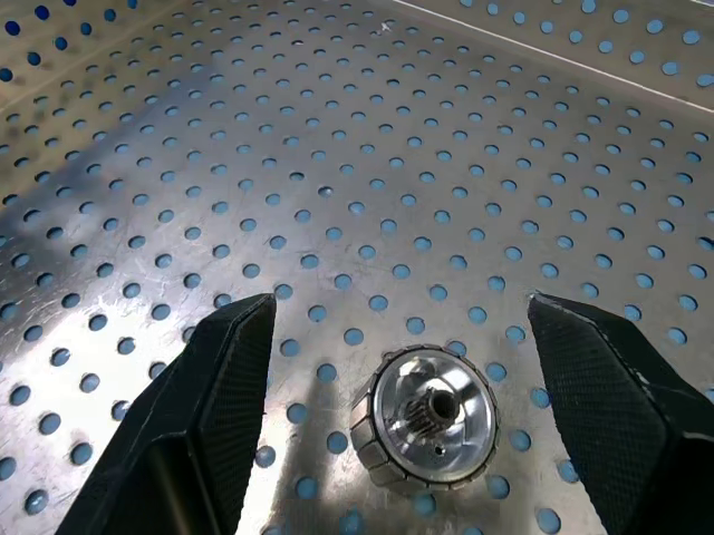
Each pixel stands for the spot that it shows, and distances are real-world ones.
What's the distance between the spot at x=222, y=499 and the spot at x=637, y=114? Approximately 0.239 m.
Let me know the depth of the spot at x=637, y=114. Approximately 0.208 m.
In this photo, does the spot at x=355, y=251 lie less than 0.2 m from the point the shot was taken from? Yep.
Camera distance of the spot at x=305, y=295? Approximately 0.155 m.
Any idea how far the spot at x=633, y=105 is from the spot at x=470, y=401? Approximately 0.185 m.
